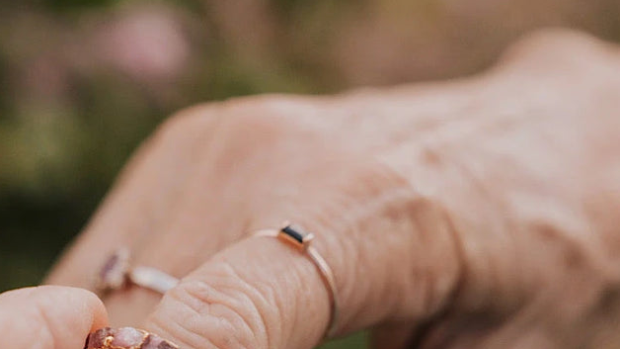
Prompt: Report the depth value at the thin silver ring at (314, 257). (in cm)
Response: Approx. 21.4 centimetres.

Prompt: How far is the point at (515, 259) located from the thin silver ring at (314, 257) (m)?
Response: Approx. 0.047 metres.

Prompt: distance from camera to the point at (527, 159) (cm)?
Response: Approx. 25.6 centimetres.

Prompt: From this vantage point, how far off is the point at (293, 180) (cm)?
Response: Approx. 23.0 centimetres.

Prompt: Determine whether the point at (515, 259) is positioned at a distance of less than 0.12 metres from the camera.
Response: No.

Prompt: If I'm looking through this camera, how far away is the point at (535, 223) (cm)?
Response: Approx. 24.8 centimetres.

